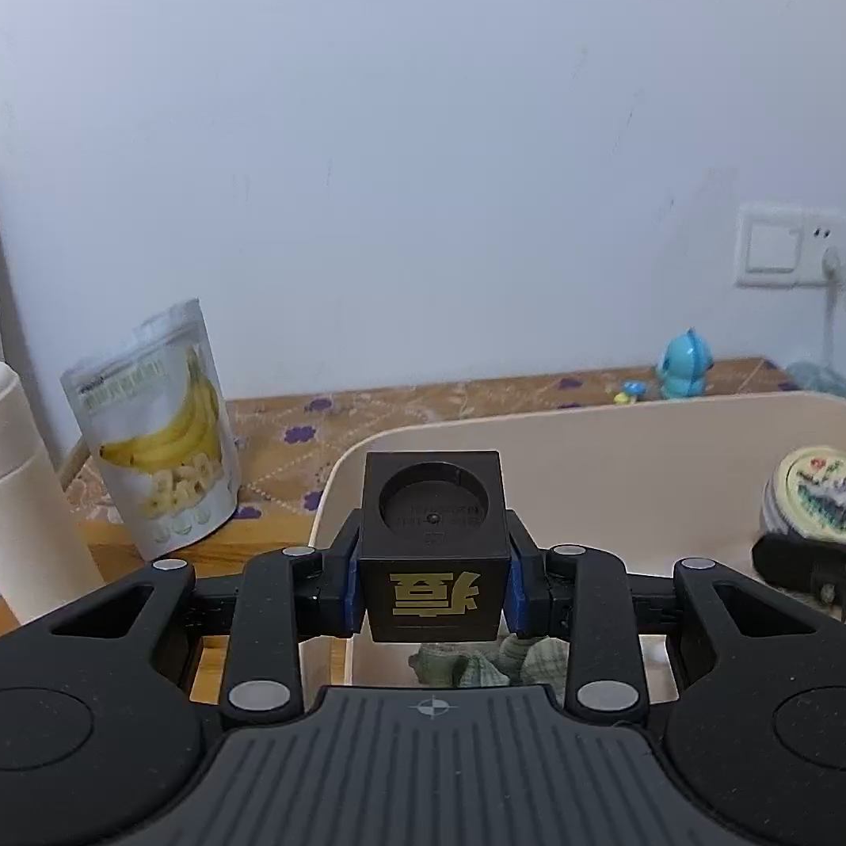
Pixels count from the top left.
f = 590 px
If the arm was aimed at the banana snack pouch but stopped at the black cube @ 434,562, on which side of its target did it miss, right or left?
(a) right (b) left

a

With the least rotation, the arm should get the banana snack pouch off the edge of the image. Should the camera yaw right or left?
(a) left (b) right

b

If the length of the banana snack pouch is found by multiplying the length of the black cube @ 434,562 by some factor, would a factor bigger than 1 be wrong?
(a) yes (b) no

b

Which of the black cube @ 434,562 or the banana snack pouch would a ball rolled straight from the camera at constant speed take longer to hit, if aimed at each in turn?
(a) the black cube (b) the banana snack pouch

b

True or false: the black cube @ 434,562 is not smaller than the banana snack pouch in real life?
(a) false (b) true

a

